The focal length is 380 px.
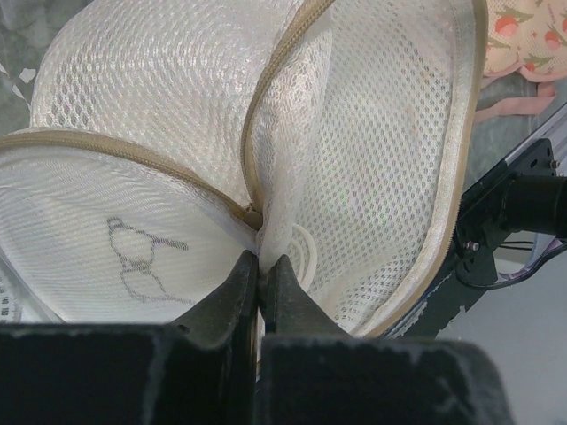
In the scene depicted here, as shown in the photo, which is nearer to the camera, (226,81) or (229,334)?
(229,334)

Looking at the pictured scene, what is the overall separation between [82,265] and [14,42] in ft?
0.425

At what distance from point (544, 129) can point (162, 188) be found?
50.3 cm

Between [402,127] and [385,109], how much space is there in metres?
0.011

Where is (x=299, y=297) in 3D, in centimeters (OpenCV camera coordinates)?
(0.4, 2.2, 9.6)

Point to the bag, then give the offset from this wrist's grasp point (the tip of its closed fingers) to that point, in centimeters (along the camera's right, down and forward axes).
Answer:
(176, 106), offset (-3.7, -6.1, 0.4)

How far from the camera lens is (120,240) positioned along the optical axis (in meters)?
0.169

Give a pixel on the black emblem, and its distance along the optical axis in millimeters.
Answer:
(136,261), 174 millimeters

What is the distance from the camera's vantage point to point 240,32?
14.6cm

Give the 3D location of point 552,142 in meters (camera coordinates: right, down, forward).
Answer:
(0.345, -0.090, 0.485)

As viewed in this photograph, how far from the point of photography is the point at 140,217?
160 mm

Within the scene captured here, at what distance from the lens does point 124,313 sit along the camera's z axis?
188 mm

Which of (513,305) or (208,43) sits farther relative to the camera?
(513,305)

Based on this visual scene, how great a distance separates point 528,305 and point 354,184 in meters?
0.454

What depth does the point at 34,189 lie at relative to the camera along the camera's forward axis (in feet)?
0.524

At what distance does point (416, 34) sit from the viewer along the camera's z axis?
0.510 ft

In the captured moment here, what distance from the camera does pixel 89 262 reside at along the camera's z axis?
17.6cm

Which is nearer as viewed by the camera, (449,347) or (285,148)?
(449,347)

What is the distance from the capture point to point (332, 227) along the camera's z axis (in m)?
0.180
